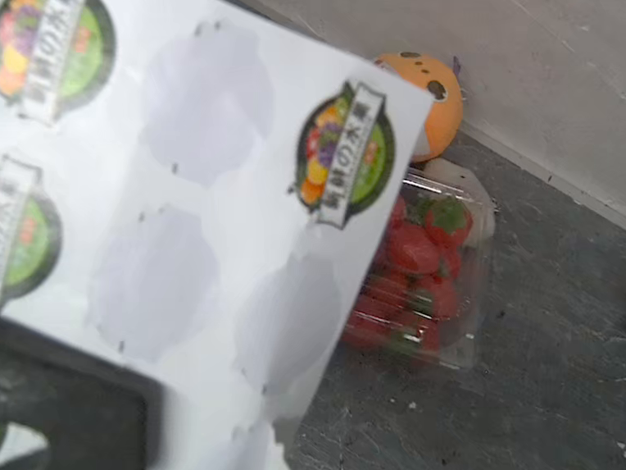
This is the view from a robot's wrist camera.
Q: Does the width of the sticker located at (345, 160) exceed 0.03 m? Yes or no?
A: no
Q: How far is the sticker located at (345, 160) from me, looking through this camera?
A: Roughly 0.090 m from the viewpoint.
